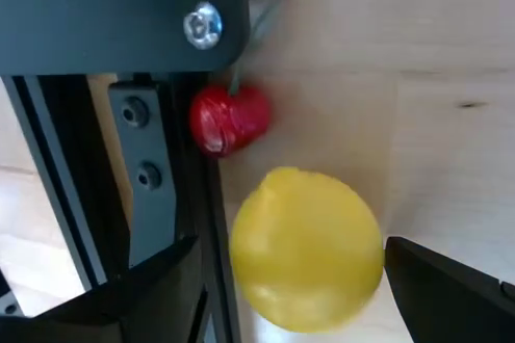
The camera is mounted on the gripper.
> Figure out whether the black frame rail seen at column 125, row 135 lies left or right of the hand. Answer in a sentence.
Relative to the end effector, the black frame rail seen at column 125, row 135 falls on the left.
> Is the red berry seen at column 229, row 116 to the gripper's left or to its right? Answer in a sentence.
With the gripper as reference, the red berry seen at column 229, row 116 sits to the left.
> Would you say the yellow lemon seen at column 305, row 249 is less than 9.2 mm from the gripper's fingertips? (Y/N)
N
